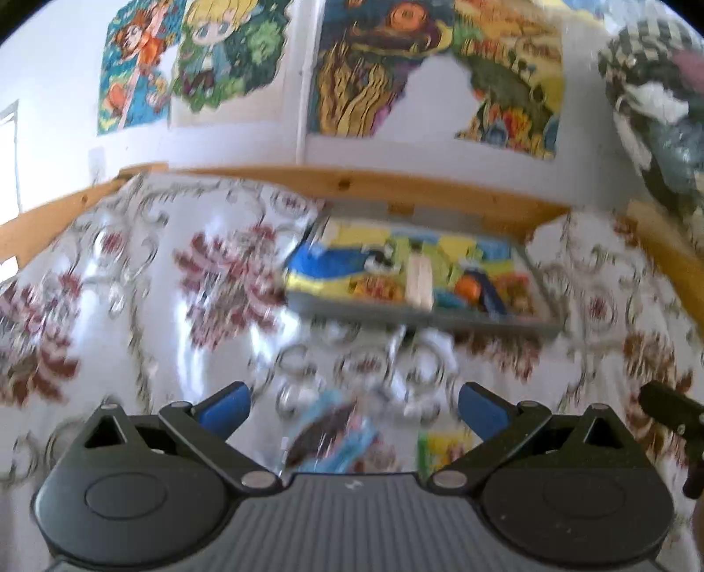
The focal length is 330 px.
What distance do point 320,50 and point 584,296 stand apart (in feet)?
2.098

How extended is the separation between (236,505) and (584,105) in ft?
2.793

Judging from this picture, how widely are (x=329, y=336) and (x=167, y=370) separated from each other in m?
0.191

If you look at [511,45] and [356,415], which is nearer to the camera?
[356,415]

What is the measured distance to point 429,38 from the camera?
0.467 m

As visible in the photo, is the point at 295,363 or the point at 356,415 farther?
the point at 295,363

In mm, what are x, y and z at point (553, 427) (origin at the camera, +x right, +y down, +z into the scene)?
(57, 35, 77)

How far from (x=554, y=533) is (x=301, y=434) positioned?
0.253 metres

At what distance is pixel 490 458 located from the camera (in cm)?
6.5

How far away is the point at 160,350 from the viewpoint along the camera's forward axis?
28.1 centimetres

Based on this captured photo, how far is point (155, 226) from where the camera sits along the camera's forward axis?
14.10 inches

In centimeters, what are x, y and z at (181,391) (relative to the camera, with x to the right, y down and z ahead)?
(-16.3, 8.0, 26.8)

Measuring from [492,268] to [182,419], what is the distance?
1.701 ft

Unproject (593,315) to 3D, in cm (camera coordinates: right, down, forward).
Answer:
(34.6, 1.4, 38.3)

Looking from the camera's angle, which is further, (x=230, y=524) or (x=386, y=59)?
(x=386, y=59)

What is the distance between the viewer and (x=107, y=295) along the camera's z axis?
30.3cm

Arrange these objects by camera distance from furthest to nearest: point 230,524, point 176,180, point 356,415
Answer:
point 176,180
point 356,415
point 230,524

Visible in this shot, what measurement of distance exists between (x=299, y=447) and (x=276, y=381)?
7.2 cm

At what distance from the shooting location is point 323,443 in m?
0.265

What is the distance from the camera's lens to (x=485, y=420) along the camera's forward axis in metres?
0.110

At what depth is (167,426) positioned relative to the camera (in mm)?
76

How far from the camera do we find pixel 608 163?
0.548 meters

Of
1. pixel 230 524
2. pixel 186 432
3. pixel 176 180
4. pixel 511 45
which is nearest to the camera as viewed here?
pixel 230 524
